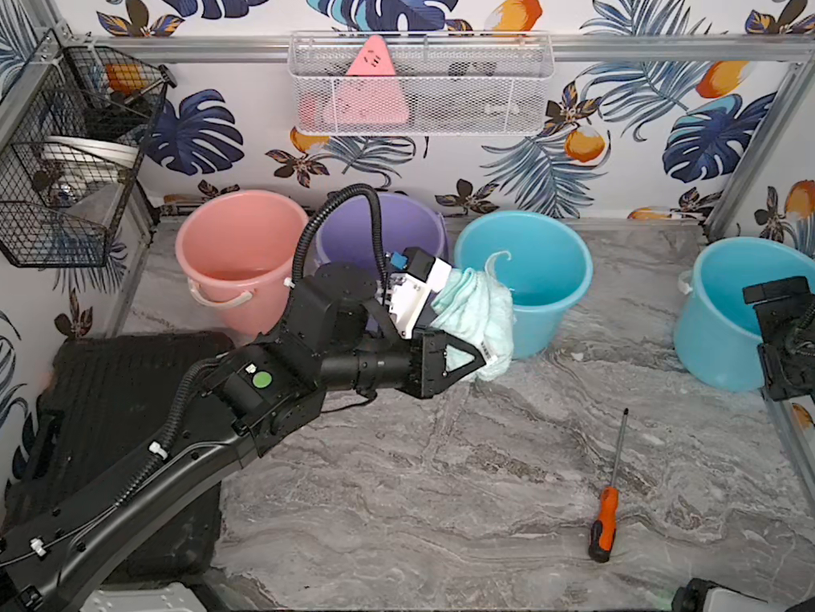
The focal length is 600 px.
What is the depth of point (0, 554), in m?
0.41
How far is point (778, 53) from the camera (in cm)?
96.0
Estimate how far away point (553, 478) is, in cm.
90.4
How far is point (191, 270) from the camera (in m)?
0.93
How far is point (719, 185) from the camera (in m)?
1.21
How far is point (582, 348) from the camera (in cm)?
105.5
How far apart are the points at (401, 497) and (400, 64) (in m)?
0.67
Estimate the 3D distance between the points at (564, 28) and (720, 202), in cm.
52.7
